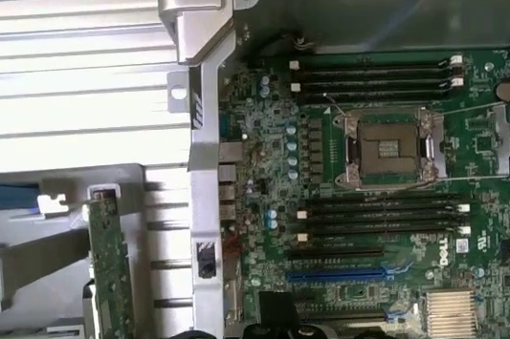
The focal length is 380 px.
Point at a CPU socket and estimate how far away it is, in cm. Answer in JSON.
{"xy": [392, 144], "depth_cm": 35.3}
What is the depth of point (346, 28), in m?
0.300
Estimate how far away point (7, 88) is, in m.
0.379
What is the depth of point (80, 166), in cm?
37.7
